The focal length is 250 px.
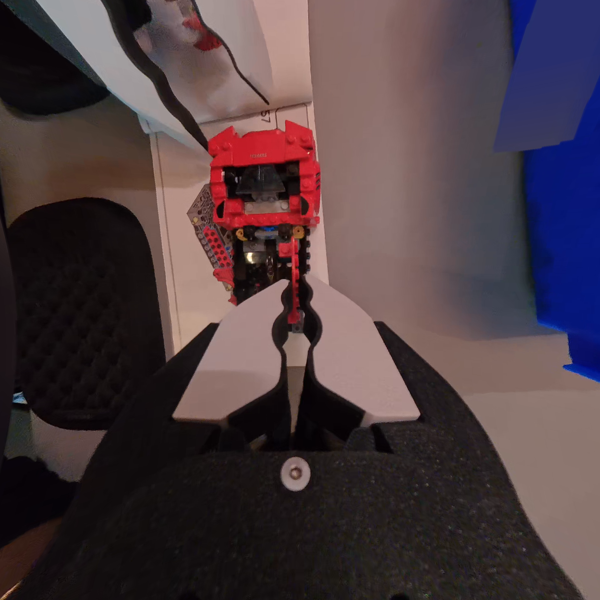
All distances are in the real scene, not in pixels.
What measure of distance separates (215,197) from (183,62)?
0.11 m

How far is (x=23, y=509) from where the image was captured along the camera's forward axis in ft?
0.62

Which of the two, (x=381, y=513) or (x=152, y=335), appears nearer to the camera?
(x=381, y=513)

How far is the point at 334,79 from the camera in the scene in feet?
0.56

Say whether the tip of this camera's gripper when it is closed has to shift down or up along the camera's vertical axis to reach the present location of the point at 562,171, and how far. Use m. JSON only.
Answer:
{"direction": "up", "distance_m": 0.052}

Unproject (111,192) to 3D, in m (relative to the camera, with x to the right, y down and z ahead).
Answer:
(-0.154, -0.088, 0.205)

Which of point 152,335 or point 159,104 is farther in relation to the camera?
point 152,335

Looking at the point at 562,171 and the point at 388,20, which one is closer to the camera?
the point at 562,171

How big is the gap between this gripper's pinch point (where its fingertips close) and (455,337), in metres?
0.12

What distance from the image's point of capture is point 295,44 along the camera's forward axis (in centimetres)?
16.0

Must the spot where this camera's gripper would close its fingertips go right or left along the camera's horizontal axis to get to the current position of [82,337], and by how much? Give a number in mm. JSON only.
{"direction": "left", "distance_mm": 167}

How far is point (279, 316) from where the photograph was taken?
3.85 inches

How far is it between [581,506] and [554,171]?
0.682ft

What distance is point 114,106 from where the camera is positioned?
0.20 meters

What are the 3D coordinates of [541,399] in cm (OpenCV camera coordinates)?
(15.6, 6.4, 16.3)

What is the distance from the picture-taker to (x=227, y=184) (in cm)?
16.2

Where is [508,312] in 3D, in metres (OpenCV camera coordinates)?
(0.135, 0.008, 0.163)

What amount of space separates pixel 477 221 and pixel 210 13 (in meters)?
0.18

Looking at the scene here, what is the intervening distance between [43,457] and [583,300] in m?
0.41

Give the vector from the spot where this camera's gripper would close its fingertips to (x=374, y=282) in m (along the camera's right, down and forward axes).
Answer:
(0.053, -0.002, 0.032)

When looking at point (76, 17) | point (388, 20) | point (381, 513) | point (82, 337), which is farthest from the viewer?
point (82, 337)

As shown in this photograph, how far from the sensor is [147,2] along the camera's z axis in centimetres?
18.1

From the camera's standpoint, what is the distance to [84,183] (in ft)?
0.68

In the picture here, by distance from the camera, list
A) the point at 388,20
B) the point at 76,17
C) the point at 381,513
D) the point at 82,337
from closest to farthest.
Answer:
the point at 381,513
the point at 76,17
the point at 388,20
the point at 82,337

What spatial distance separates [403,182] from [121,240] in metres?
0.21

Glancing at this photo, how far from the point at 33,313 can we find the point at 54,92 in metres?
0.17

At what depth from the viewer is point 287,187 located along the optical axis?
0.16 metres
